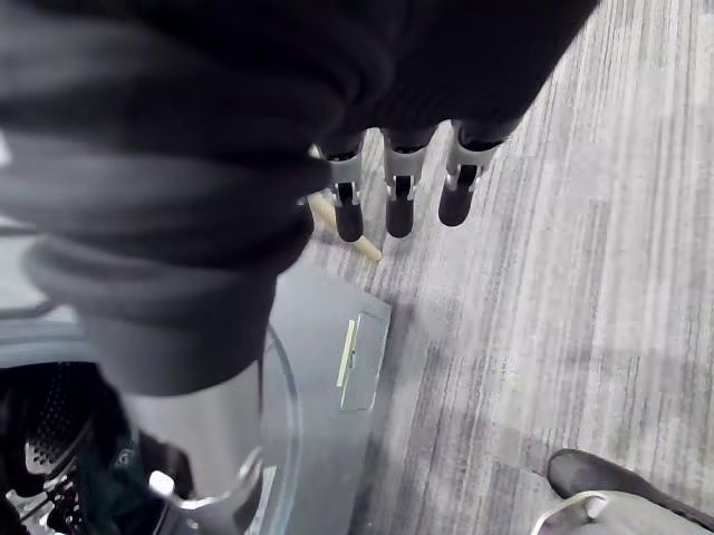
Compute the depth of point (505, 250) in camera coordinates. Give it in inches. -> 21.4 in
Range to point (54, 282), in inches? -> 2.2 in
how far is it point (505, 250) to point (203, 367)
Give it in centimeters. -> 55.8 cm
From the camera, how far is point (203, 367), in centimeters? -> 6.7 cm
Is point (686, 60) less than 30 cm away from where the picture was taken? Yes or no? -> no
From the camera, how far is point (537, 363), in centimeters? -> 48.2 cm
